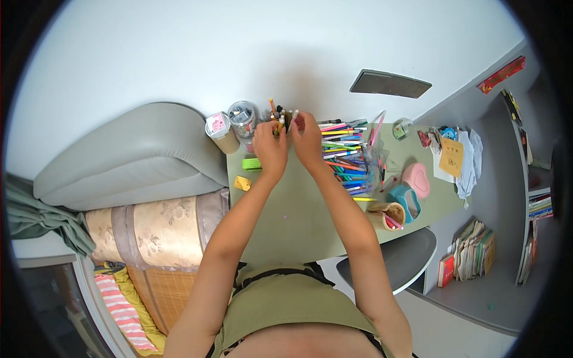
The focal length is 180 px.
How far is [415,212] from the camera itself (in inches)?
20.11

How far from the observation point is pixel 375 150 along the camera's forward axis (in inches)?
23.69

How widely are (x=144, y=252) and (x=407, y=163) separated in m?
1.292

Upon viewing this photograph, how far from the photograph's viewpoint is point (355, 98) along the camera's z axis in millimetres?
460

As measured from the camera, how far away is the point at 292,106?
0.478 metres

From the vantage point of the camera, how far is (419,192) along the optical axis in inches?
21.19

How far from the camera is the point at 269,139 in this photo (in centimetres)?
39.2

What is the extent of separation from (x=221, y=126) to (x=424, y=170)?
0.690 metres

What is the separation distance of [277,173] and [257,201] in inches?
3.01

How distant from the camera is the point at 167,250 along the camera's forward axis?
0.691 m

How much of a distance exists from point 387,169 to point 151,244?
3.623 feet

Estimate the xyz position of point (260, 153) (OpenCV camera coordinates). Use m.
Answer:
(-0.056, -0.063, 0.412)

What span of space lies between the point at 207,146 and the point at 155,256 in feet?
2.297

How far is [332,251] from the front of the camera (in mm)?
532

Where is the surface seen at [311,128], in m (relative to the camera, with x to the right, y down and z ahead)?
(0.058, -0.119, 0.399)

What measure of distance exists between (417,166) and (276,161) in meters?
0.526

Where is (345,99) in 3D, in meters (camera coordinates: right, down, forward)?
(0.172, -0.232, 0.465)

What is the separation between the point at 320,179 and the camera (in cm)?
40.0
